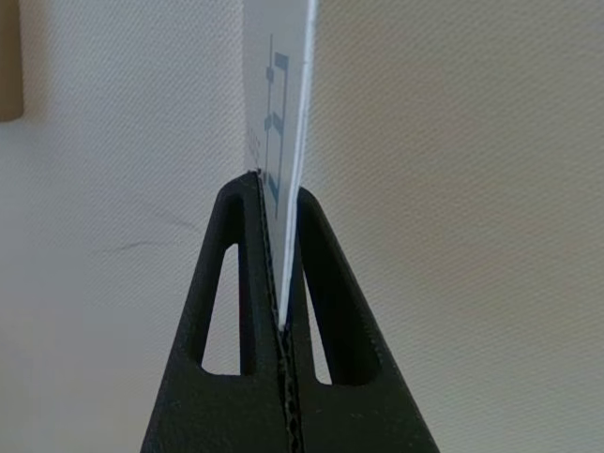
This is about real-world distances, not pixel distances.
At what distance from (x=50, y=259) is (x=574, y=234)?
17.8 cm

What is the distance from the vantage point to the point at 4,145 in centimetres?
20.8

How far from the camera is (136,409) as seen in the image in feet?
0.798

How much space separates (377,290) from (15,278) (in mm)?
162

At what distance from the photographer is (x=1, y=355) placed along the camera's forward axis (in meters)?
0.281

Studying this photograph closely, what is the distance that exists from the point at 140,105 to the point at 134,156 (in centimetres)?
1.7

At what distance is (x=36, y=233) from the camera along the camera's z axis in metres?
0.221

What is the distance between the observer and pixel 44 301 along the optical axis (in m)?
0.241

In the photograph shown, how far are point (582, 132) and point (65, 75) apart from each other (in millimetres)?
140

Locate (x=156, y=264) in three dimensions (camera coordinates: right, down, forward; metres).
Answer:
(-0.049, 0.013, 0.198)

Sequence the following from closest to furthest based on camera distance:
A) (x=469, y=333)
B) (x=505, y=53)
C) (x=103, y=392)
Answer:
(x=505, y=53)
(x=469, y=333)
(x=103, y=392)

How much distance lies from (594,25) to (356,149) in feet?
0.174

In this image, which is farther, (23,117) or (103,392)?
(103,392)

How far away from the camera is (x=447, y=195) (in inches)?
5.67

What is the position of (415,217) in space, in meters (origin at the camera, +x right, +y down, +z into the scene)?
(0.026, -0.002, 0.150)

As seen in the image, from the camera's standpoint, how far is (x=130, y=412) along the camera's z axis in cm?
24.5

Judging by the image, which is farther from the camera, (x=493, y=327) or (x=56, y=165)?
(x=56, y=165)

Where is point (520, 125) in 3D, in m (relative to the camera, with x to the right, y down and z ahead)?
(0.043, -0.020, 0.131)

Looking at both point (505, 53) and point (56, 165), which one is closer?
point (505, 53)

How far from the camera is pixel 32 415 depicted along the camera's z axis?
29.1cm

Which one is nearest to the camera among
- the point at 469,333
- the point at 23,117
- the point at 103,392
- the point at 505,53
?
the point at 505,53

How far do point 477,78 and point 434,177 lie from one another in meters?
0.024

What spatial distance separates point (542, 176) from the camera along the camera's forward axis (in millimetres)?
133
